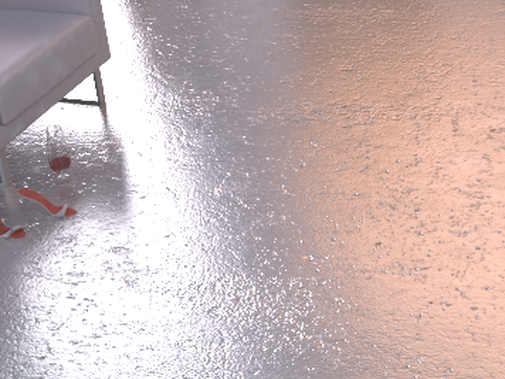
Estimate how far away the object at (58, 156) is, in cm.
498.1
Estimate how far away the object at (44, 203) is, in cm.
478.7
